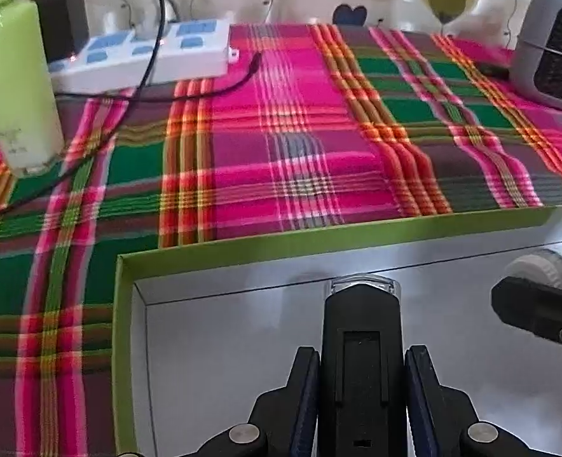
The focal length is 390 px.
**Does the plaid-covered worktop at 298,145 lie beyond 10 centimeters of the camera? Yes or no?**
Yes.

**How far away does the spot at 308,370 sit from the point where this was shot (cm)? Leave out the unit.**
10.3

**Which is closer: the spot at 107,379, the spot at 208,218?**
spot at 107,379

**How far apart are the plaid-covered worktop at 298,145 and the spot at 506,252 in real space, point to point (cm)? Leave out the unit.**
13.7

